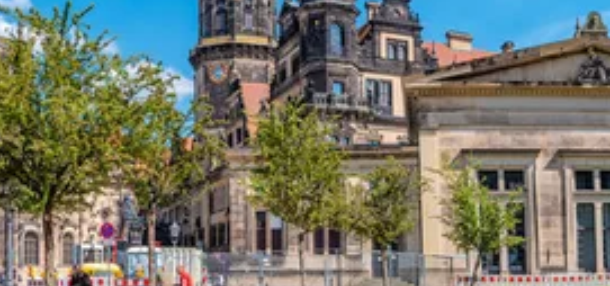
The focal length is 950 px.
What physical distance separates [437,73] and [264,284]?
12256mm

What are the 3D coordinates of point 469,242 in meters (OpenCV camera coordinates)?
(6.64, 4.00, 38.20)

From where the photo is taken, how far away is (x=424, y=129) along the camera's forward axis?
1683 inches

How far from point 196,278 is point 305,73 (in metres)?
35.8

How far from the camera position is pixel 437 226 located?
42.6 meters

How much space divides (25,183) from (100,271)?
14.5 m

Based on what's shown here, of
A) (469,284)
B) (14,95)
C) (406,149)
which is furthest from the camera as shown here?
(406,149)

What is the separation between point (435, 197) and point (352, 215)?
397cm

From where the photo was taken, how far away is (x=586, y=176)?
4444 centimetres

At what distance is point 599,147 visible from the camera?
145 ft

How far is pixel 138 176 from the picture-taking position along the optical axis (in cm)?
3769

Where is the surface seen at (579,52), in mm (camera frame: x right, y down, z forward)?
(12917, -4228, 44634)

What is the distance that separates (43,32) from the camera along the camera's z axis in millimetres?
34079

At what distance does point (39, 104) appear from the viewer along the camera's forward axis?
3323cm

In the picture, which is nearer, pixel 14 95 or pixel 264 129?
pixel 14 95

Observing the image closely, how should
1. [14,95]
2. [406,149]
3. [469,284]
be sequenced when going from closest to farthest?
[14,95] → [469,284] → [406,149]

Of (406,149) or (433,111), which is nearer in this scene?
(433,111)

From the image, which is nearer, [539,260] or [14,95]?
[14,95]

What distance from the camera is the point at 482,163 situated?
1696 inches

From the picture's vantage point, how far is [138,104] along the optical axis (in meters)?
34.3

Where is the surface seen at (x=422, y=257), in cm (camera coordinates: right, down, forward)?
(505, 495, 4078)

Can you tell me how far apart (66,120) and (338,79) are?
47.7 meters

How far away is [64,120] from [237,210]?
29861 millimetres
